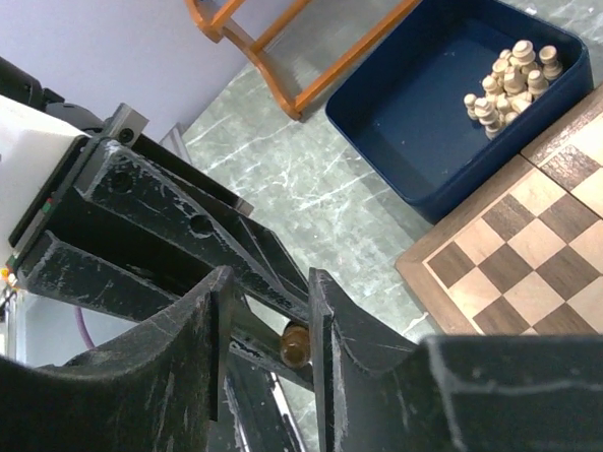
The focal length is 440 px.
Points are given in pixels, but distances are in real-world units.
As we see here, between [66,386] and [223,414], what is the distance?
0.492 metres

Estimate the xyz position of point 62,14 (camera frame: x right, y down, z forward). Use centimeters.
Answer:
(-31.9, -28.2, 57.1)

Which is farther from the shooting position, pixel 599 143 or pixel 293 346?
pixel 599 143

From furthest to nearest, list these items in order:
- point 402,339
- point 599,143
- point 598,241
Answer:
1. point 599,143
2. point 598,241
3. point 402,339

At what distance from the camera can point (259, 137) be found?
629 millimetres

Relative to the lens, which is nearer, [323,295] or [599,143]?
[323,295]

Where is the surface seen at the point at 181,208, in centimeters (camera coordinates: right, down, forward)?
(-4.4, -0.6, 16.2)

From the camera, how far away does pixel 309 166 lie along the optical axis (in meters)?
0.551

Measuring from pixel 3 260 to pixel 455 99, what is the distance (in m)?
0.430

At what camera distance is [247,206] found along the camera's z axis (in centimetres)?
22.7

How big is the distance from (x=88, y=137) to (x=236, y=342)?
0.094m

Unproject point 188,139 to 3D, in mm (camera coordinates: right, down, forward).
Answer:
(-191, -146, 739)

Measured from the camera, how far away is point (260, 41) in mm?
666

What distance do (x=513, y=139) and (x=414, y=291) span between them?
15.1 cm

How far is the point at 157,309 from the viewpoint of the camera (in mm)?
170

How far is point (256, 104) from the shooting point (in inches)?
26.01

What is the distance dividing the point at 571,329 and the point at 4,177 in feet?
1.136

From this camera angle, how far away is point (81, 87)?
0.650 meters

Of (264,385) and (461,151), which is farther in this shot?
(264,385)

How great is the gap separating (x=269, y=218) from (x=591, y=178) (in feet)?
1.127

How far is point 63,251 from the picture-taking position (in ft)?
0.482

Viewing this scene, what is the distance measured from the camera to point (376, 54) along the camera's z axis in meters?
0.475

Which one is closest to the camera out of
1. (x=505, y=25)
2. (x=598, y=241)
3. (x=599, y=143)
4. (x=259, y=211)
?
(x=598, y=241)
